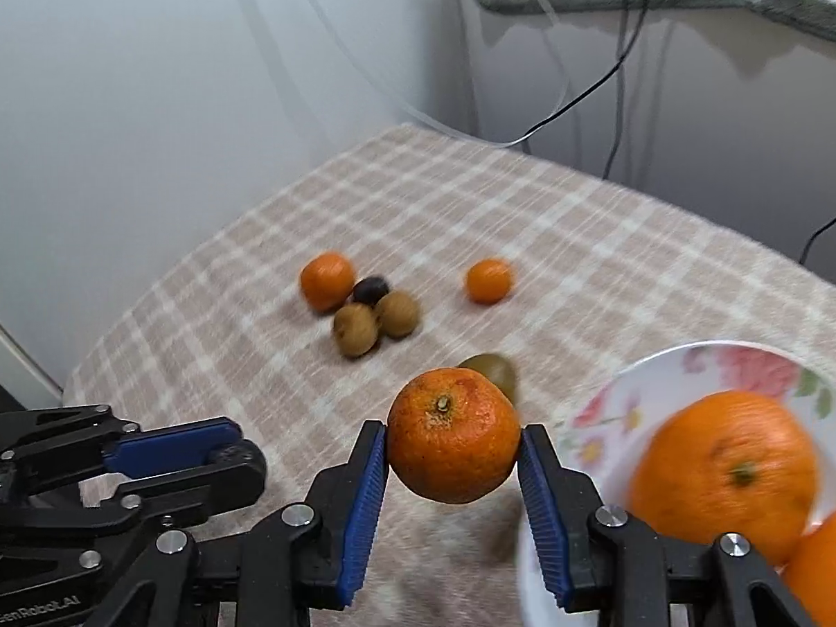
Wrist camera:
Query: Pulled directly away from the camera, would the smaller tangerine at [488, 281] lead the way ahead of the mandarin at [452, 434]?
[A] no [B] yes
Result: B
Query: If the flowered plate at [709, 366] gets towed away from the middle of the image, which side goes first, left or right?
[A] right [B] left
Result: A
